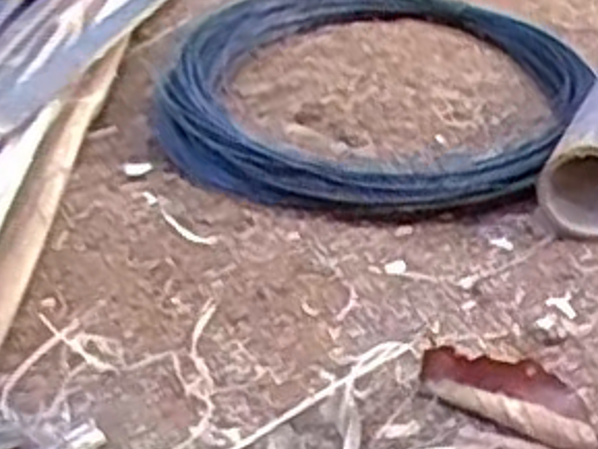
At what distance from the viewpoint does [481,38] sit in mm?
1046

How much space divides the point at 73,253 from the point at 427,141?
0.885 ft

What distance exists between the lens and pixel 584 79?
88.9 centimetres

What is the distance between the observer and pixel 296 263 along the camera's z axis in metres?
0.79

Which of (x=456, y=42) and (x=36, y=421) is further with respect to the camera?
(x=456, y=42)

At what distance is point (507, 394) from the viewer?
2.074 ft

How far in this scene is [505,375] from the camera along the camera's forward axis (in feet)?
2.09

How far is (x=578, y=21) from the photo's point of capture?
106.6cm

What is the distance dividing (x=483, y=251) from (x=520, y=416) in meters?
0.17

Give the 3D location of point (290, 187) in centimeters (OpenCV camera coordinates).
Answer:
(-0.5, -2.4, 82.3)

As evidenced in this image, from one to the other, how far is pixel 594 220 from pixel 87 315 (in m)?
0.31

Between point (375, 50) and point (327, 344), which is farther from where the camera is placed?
point (375, 50)

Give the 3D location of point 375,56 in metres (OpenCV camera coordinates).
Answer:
(0.062, -0.135, 1.007)

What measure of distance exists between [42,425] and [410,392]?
0.20 meters

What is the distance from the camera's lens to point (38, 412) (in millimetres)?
687

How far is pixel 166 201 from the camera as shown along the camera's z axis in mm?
849

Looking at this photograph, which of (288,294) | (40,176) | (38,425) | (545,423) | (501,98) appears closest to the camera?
(545,423)

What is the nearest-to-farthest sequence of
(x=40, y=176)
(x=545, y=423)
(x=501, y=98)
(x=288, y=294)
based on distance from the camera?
(x=545, y=423), (x=288, y=294), (x=40, y=176), (x=501, y=98)

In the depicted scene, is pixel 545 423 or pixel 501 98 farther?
pixel 501 98

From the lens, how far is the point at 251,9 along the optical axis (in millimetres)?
1016

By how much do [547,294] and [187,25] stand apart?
526mm

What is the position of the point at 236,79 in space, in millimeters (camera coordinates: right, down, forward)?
(-46, -109, 957)

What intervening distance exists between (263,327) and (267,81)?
0.28 m
